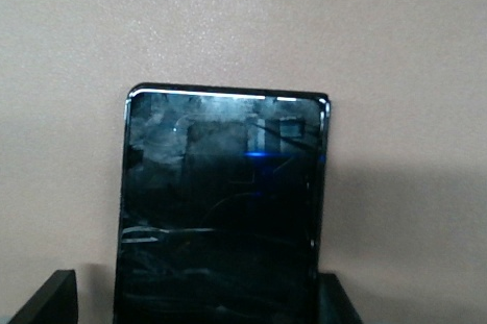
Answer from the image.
[request] Could you tell me how far to the left or right the long black phone is from the fingers?
[reply] right by 0.9 centimeters
[request] how far away is the long black phone from the camera in this shot
Options: 114.5 centimeters | 27.9 centimeters | 56.5 centimeters | 13.8 centimeters
[reply] 13.8 centimeters
[request] Does the hand have to go higher or lower in its camera image to point at the long black phone?
Options: up | down
[reply] up
